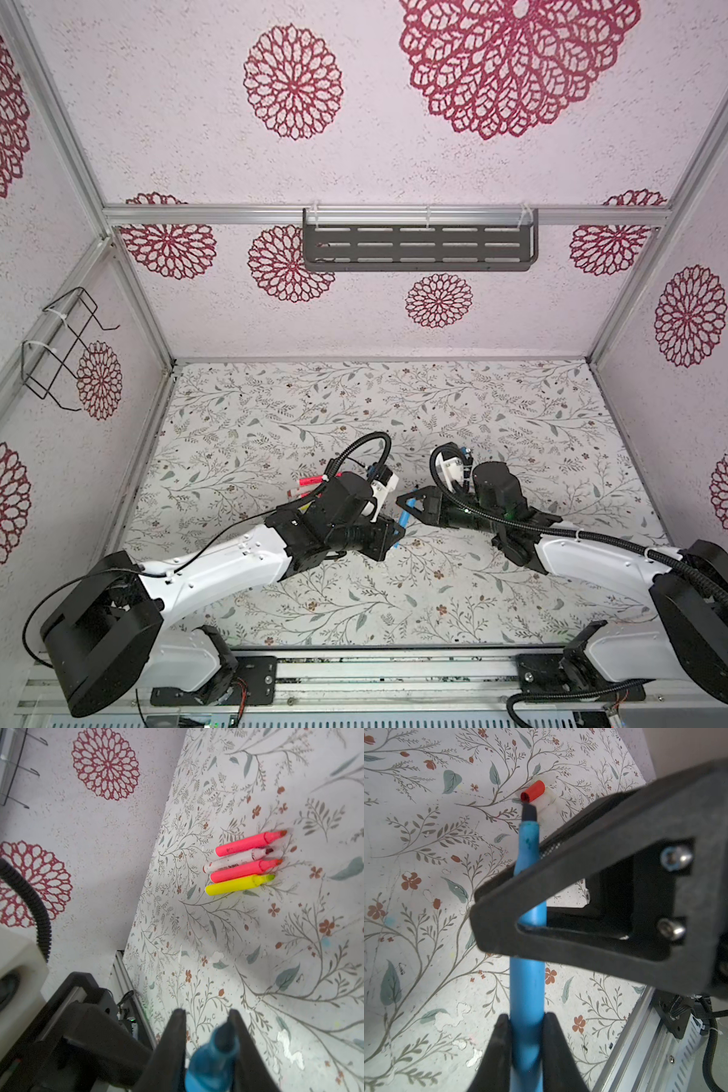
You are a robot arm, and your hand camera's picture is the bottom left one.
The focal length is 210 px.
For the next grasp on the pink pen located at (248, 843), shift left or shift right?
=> right
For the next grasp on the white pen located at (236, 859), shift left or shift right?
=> right
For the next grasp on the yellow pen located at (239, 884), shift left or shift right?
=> right
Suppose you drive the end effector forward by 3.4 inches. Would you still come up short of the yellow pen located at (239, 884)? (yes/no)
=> yes
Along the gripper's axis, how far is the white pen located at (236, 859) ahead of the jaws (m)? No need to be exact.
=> 0.21 meters
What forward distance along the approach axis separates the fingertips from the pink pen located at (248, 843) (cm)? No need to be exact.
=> 21 centimeters
